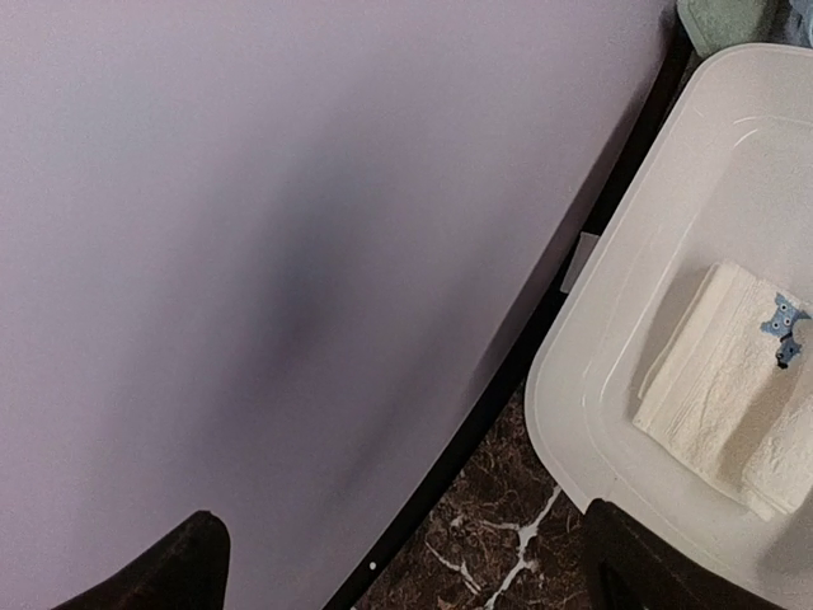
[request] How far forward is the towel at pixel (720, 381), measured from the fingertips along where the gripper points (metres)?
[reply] 0.134 meters
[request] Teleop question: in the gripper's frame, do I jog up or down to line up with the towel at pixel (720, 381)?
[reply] down
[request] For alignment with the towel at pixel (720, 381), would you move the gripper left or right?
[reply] right
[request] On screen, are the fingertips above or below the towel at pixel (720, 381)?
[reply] below
